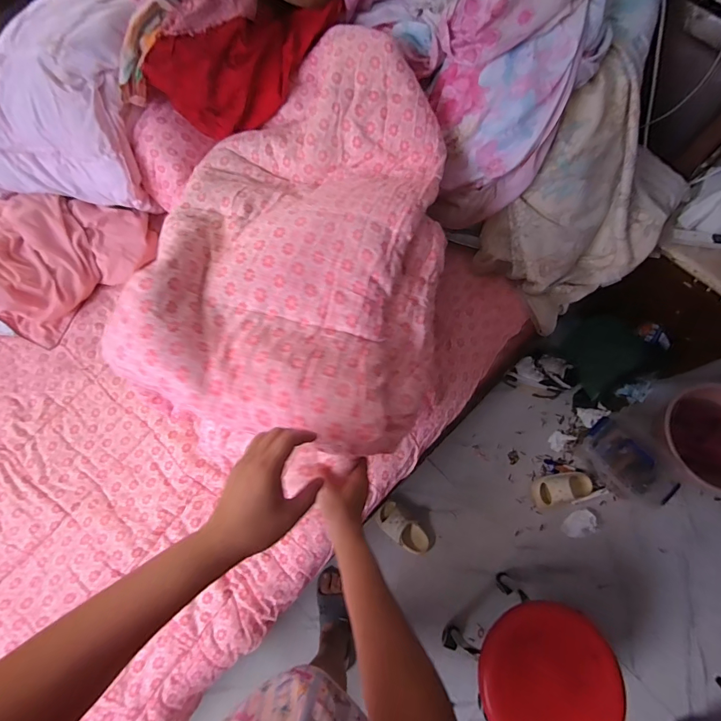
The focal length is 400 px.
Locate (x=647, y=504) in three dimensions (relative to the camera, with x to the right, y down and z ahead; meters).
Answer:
(0.972, 0.488, 1.349)

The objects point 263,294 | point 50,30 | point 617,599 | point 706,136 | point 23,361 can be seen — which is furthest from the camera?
point 617,599

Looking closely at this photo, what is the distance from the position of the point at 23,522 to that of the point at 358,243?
95.4 cm

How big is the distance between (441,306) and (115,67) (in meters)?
0.93

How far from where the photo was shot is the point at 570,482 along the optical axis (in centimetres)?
142.0

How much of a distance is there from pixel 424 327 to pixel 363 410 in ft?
0.76

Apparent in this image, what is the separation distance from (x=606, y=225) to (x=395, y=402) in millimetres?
837

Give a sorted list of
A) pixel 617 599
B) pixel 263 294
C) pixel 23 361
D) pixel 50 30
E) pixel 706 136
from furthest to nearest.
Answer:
pixel 617 599, pixel 706 136, pixel 23 361, pixel 50 30, pixel 263 294

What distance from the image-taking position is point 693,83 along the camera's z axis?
3.503 feet

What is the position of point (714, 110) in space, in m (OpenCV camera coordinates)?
(0.965, -0.681, 1.085)

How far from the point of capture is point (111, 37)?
2.859 feet

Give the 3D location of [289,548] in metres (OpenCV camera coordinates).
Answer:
(-0.153, 0.406, 0.860)

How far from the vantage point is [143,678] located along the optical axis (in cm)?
77.7

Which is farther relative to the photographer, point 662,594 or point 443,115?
point 662,594

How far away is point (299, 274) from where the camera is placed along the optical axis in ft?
2.08

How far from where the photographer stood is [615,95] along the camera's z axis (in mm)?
896

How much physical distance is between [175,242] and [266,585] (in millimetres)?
703

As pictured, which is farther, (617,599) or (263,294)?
(617,599)

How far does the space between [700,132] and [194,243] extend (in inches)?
54.71

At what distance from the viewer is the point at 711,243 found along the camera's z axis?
111.9 centimetres

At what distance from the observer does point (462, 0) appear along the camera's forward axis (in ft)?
2.72

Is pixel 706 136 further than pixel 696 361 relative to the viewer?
No

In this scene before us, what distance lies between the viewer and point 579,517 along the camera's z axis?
1375 millimetres
